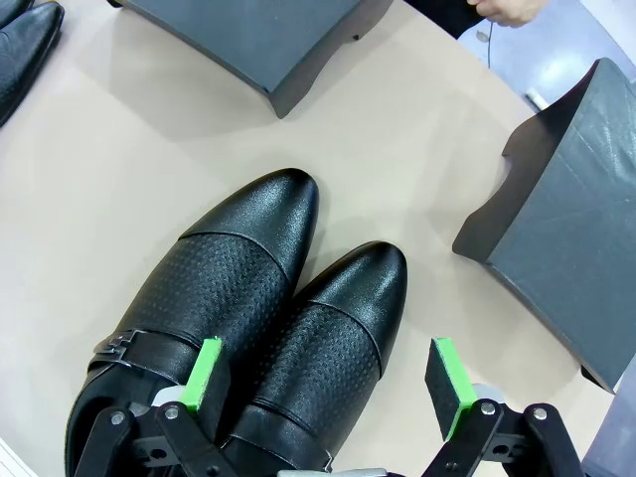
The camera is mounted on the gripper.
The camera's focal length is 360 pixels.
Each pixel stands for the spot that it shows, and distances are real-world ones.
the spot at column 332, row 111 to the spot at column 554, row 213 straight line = 18.8 cm
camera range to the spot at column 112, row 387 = 15.0 cm
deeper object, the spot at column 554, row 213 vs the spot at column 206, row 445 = the spot at column 554, row 213
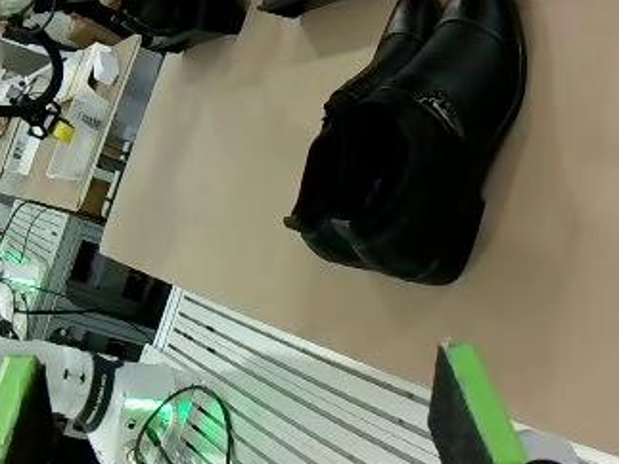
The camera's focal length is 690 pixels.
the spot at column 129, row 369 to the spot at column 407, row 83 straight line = 74.5 cm
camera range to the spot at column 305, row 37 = 84.2 cm
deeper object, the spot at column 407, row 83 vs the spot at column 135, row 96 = the spot at column 135, row 96
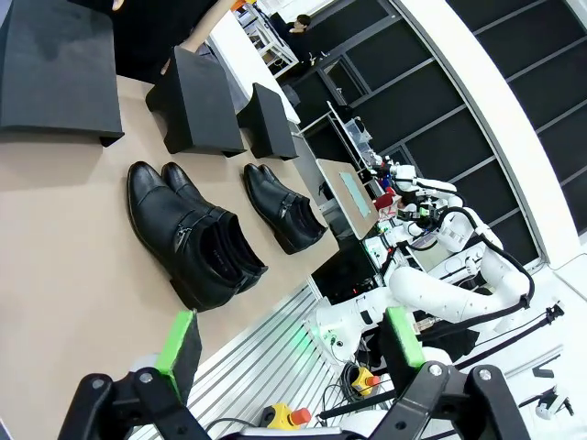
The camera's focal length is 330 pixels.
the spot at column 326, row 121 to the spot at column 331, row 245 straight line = 395.1 cm
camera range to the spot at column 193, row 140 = 62.8 cm
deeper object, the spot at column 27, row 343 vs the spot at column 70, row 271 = the spot at column 70, row 271
